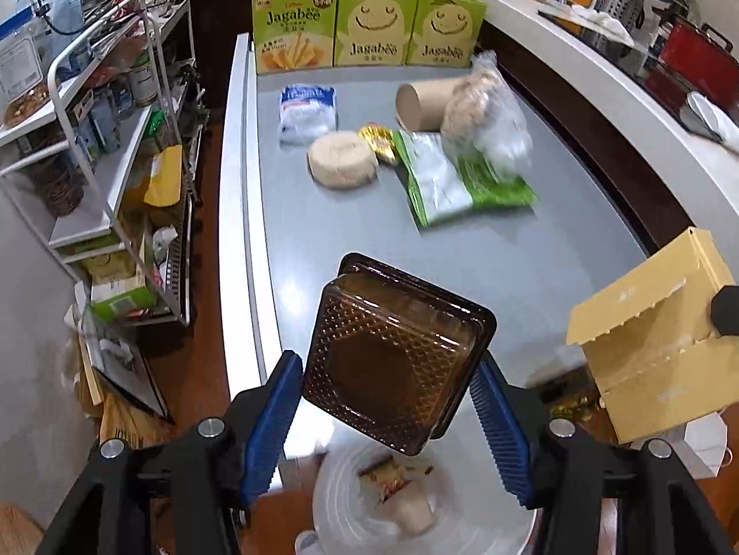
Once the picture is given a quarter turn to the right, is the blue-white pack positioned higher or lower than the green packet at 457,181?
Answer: Higher.
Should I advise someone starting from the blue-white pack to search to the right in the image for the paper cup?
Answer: Yes.
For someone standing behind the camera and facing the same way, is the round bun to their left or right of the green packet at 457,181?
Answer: Left.
